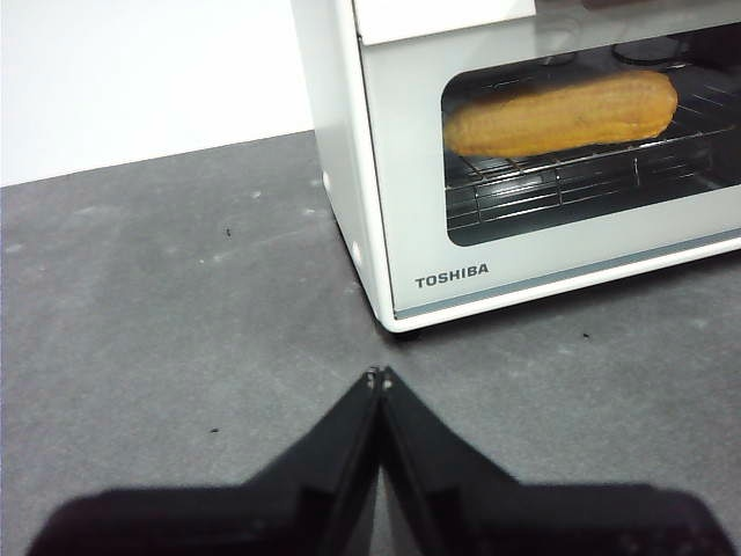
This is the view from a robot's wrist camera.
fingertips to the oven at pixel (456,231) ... 0.17 m
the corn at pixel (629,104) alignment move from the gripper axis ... right: 0.13 m / up: 0.06 m
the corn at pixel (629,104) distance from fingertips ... 0.23 m
